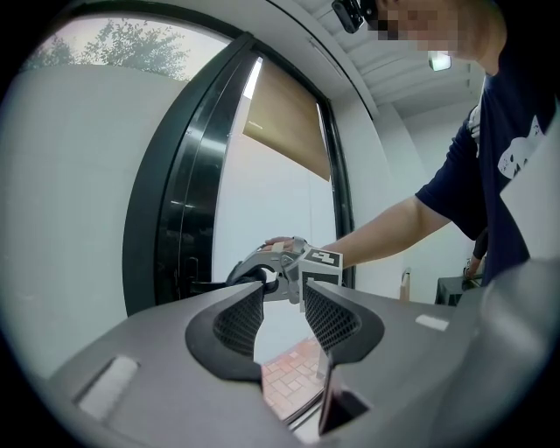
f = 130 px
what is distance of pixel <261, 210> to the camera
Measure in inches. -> Approximately 17.1 inches.
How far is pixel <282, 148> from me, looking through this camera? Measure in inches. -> Approximately 20.4 inches.
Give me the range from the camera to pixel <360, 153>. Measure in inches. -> Approximately 31.3 inches.
